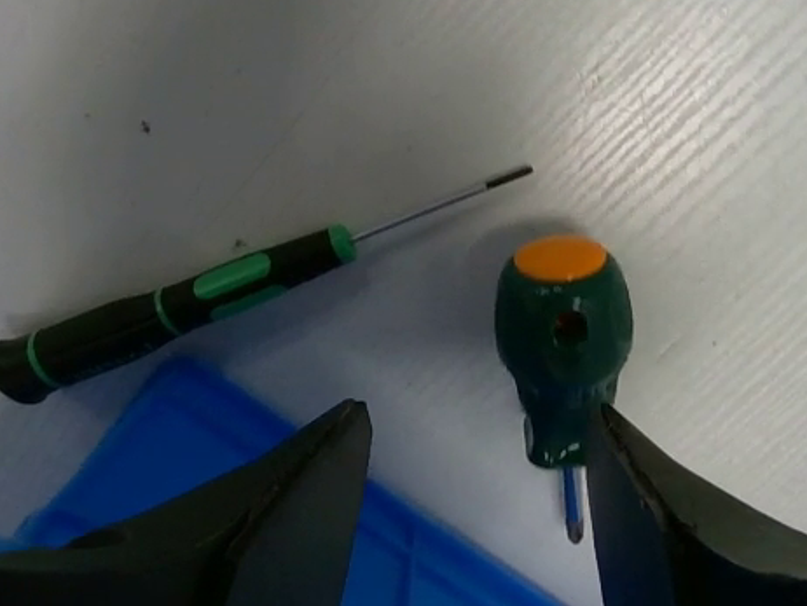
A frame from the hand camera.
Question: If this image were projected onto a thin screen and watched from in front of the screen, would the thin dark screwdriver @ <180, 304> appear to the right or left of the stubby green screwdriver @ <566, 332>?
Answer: left

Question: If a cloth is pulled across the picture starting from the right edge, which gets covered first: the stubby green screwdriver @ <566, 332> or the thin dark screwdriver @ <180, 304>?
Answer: the stubby green screwdriver

